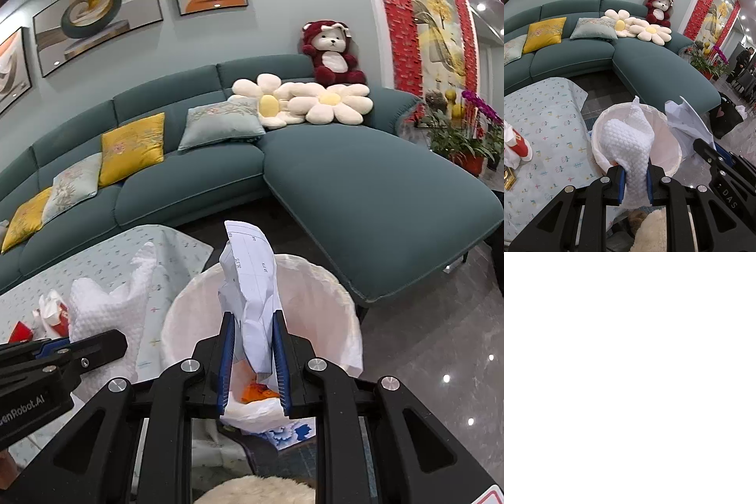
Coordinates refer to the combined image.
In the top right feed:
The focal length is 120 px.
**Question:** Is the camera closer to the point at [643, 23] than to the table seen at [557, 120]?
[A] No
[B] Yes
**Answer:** A

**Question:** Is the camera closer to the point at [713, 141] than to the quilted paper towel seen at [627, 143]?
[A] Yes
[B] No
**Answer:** B

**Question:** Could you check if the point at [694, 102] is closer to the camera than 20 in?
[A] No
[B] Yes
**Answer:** A

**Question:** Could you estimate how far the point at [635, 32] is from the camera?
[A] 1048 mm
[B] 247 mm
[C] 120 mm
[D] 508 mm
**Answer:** A

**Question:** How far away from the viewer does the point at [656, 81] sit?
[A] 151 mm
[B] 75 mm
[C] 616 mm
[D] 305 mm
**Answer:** C

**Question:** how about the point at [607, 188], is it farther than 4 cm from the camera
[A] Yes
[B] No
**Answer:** A

